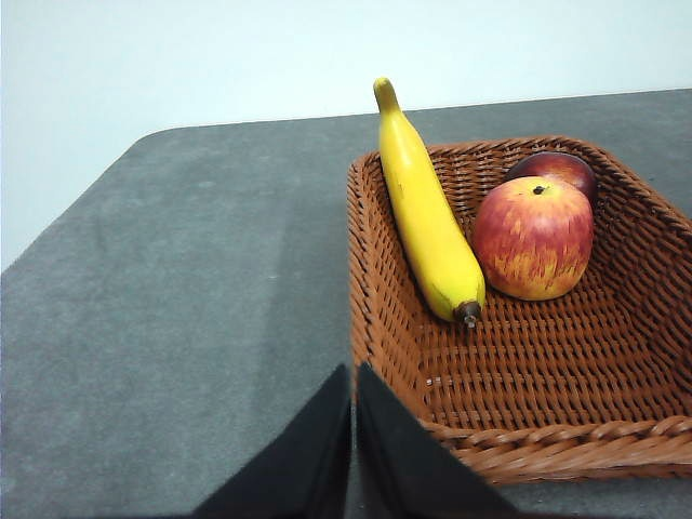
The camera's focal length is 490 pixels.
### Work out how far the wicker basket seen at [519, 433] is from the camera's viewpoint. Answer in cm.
Estimated at 17.5 cm.

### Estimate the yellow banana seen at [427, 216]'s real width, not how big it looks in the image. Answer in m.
Best guess: 0.037 m.

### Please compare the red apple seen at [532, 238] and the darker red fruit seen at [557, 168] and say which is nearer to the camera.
The red apple is the nearer one.

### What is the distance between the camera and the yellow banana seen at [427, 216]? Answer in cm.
Close to 31.6 cm.

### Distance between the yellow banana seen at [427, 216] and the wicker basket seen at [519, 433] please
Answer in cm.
Looks like 16.7 cm.

